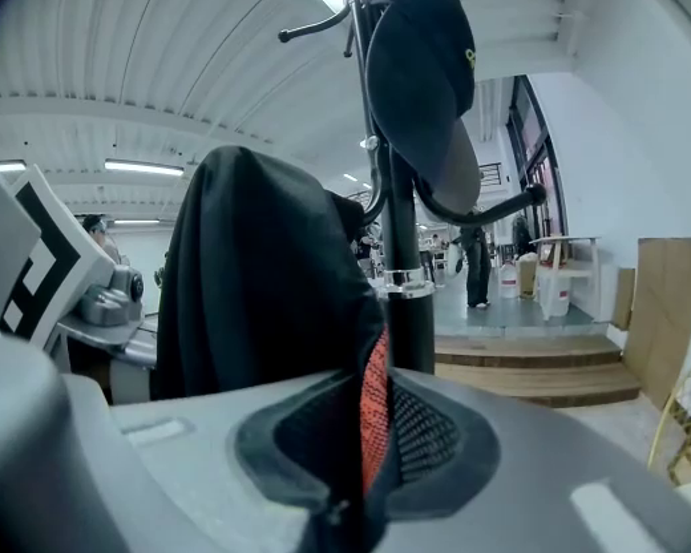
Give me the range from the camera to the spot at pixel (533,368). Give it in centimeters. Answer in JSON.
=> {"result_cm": 102.1}
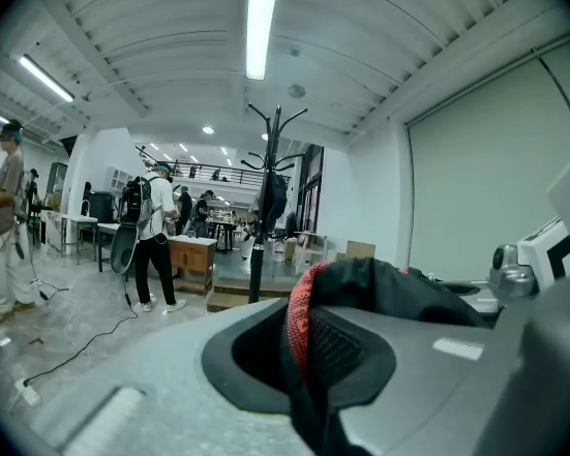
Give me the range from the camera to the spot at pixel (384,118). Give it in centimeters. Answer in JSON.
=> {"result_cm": 160.8}
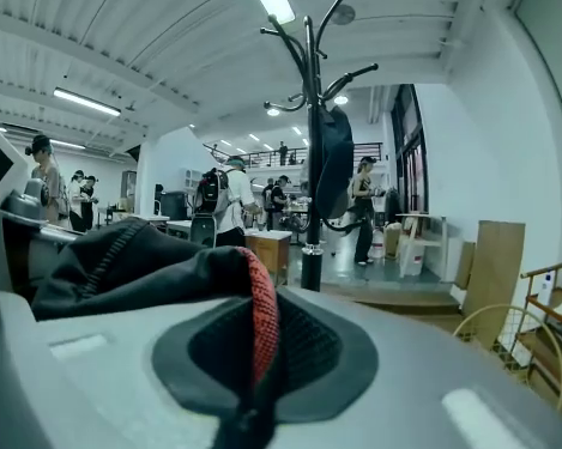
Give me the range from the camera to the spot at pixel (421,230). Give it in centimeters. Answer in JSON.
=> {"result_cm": 208.1}
